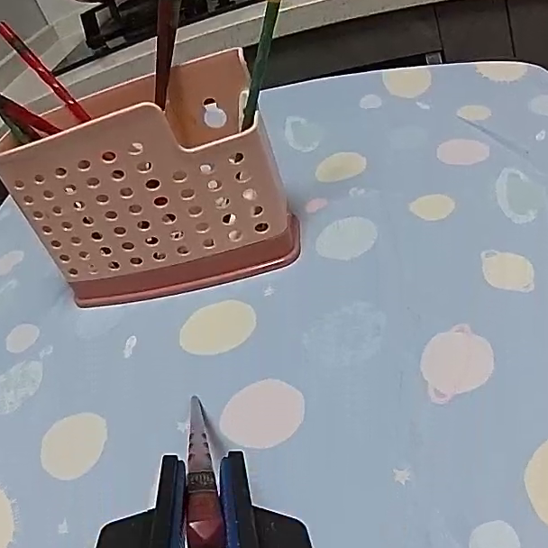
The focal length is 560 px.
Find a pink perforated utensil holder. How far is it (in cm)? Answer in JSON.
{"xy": [143, 204], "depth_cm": 36.3}
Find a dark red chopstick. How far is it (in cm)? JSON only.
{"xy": [8, 33], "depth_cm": 36.1}
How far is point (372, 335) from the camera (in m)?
0.315
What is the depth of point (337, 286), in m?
0.354
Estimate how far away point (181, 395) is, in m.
0.337
